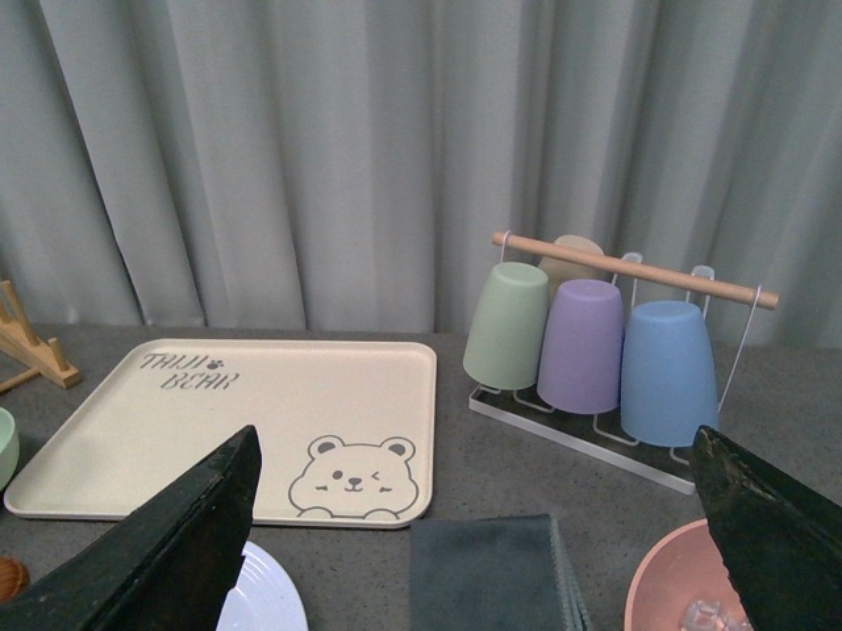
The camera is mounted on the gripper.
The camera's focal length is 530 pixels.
**Question:** The gripper must shift which way to line up with the plate at (265, 601), left or right?
**Answer:** left

**Question:** How far ahead of the fingertips is the plate at (265, 601), measured along the gripper's pointing direction? Answer in millimetres. Number only.
**Answer:** 134

**Question:** To point the jaws dead-on at the grey cloth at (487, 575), how much should they move horizontally and vertically in the gripper's own frame? Answer in millimetres. Number only. Positive means right and down.
**Answer:** 40, 287

**Question:** Teleop check: in the wrist view, should I jog up or down to line up with the plate at (265, 601), and how far? Answer in millimetres. Number only. Count down as positive.
**Answer:** 271

